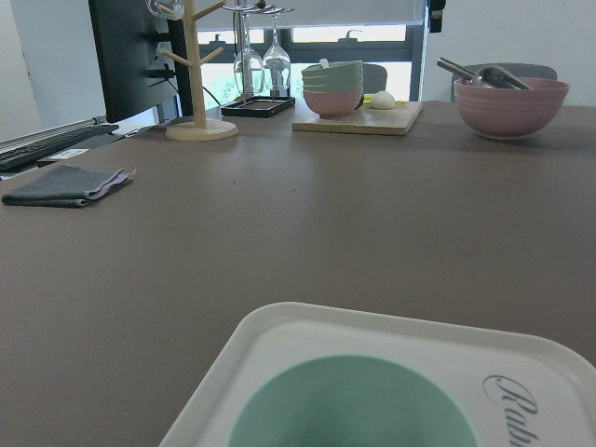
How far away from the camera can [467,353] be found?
0.881 ft

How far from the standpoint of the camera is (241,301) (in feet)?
1.106

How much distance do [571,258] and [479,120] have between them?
17.29 inches

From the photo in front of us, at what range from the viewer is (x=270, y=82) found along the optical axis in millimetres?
1279

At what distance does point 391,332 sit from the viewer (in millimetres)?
286

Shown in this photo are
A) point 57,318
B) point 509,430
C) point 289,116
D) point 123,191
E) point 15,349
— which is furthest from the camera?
point 289,116

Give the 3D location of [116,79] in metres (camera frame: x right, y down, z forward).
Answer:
(-0.348, -0.281, 0.830)

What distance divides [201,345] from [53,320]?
0.122m

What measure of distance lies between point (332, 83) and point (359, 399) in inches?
30.56

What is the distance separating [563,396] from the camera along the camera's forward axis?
236mm

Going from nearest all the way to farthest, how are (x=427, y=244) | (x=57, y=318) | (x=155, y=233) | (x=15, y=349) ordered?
(x=15, y=349)
(x=57, y=318)
(x=427, y=244)
(x=155, y=233)

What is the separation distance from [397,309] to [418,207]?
0.673 feet

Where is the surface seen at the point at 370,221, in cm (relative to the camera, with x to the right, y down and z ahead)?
(7.7, -0.5, 46.5)

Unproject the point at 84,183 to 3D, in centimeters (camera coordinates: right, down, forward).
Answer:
(-28.6, -5.6, 57.9)

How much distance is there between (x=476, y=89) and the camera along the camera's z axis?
2.417 ft

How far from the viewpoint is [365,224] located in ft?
1.505

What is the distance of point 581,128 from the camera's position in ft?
2.728

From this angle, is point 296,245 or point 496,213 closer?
point 296,245

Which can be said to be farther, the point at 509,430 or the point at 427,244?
the point at 427,244

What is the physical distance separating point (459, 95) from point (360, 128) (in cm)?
18.5

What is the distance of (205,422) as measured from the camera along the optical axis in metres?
0.226

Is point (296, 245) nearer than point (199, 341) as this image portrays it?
No

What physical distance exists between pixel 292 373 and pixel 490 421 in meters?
0.107
